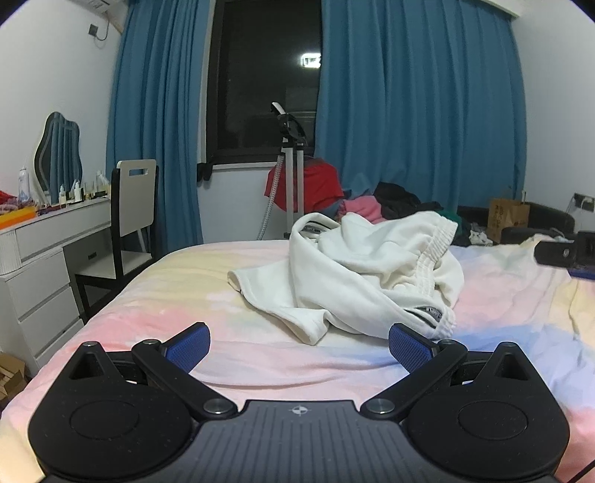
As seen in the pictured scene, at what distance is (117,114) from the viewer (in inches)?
61.58

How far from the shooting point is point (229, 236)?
1.94 metres

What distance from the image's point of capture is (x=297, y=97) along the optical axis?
65.84 inches

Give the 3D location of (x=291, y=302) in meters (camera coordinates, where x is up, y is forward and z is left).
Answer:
(-0.072, 0.455, 0.004)

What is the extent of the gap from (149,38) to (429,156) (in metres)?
2.20

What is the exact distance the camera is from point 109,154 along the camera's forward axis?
65.19 inches

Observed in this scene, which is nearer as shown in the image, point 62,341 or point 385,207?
point 62,341

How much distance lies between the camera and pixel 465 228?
132.7cm

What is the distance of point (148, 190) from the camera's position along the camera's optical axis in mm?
1322

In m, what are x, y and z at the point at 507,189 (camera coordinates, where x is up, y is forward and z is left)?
(0.523, 1.645, -1.616)

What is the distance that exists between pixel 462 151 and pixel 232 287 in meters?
1.81

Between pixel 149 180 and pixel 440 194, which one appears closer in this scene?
pixel 149 180

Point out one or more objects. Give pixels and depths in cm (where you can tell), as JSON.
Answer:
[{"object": "chair", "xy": [134, 212], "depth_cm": 124.0}, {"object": "garment steamer", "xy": [290, 178], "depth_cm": 125.2}, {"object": "white dresser", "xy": [45, 268]}, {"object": "pastel bedsheet", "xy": [186, 297], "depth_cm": 48.1}, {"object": "crumpled white garment", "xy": [364, 275]}]

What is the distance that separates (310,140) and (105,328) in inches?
65.76

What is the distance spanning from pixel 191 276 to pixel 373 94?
63.02 inches

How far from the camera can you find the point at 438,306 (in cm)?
36.9

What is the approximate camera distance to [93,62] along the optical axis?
120.3 centimetres

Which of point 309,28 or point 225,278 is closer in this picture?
point 225,278
